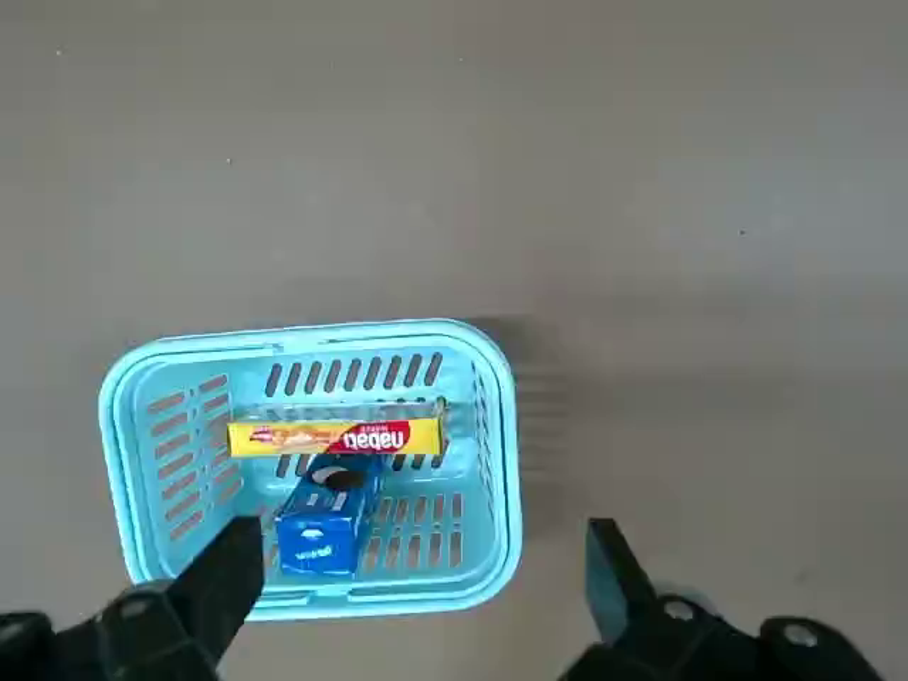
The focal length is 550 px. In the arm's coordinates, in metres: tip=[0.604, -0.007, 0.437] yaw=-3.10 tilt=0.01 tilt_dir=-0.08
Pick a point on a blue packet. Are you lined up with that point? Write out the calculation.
Blue packet: pixel (322, 518)
Where the gripper would land: (459, 344)
Error right in the picture ≈ -0.105 m
Error up in the picture ≈ -0.120 m
Picture right, in the arm's axes = (cos(yaw), sin(yaw)) = (cos(-3.10), sin(-3.10)) = (-0.999, -0.042)
Picture up, in the arm's axes = (-sin(yaw), cos(yaw)) = (0.042, -0.999)
Move = error right × picture right + error up × picture up = -0.105 × (-0.999, -0.042) + (-0.120) × (0.042, -0.999) = (0.100, 0.124) m
New position = tip + move = (0.604, -0.007) + (0.100, 0.124) = (0.704, 0.117) m
Length of the move = √(0.100² + 0.124²) = 0.159 m
Lined up (within 0.02 m)? 0.159 ≥ 0.02, so no
